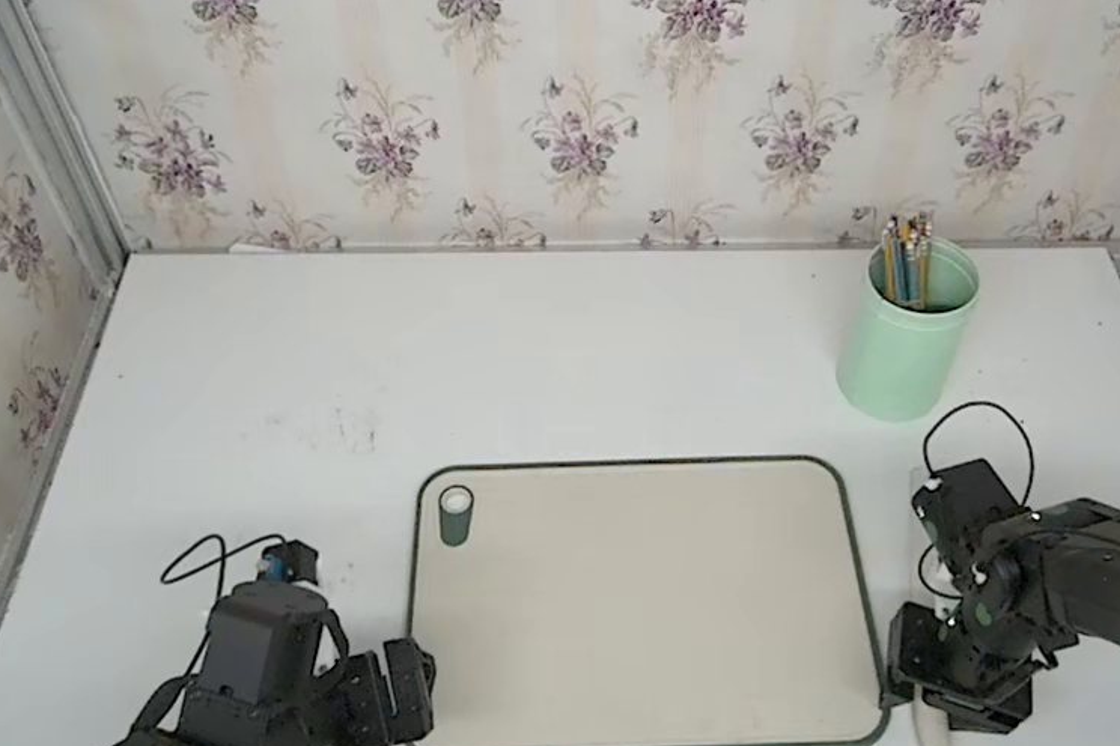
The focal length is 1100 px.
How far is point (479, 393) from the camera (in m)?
1.106
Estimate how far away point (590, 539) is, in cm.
98.9
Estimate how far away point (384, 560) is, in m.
0.977
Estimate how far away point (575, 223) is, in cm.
124.8
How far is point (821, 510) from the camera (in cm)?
100.9
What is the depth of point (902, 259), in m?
0.998
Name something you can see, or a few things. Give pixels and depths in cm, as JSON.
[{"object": "beige green-rimmed cutting board", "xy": [625, 608], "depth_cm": 94.5}, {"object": "mint green pencil cup", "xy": [900, 351], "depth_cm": 102.8}, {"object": "coloured pencils bundle", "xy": [905, 244], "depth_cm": 99.4}]
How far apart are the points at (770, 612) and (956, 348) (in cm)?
32.4
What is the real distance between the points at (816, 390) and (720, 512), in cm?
18.7
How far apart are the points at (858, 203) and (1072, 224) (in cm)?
25.6
